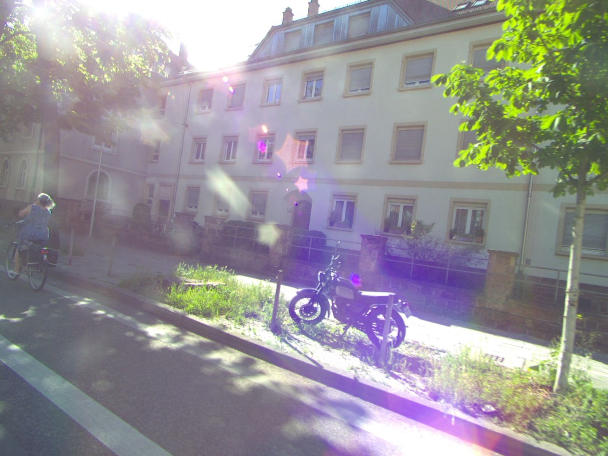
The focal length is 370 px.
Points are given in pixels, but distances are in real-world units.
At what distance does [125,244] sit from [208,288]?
10.8m

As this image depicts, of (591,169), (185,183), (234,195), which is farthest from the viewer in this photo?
(185,183)

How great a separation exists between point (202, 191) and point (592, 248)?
19.2 meters

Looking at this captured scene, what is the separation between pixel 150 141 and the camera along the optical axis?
2650cm

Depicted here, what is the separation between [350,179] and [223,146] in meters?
9.03

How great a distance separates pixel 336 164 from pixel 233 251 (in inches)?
292

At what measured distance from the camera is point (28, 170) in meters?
22.9

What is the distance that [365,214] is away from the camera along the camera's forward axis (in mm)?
16477

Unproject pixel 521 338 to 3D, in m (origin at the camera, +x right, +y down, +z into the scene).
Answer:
(4.27, 2.08, 7.19)

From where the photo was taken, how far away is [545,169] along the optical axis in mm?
4427

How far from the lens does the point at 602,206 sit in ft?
38.4

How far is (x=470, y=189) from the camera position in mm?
14055

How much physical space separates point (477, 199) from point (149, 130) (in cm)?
2194

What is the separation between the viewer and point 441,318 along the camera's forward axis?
27.3 feet

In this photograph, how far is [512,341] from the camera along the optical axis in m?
6.88

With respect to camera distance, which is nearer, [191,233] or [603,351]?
[603,351]

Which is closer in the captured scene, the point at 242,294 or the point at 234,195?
the point at 242,294

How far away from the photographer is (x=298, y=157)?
63.3 ft

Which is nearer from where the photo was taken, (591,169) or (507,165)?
(591,169)

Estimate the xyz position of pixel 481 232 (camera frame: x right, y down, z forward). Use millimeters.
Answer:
(6535, 168, 13645)

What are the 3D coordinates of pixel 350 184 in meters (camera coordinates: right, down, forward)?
(2.11, -1.91, 17.04)

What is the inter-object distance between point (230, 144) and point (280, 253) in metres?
13.6

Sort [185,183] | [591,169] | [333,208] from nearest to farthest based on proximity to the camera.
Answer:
[591,169], [333,208], [185,183]
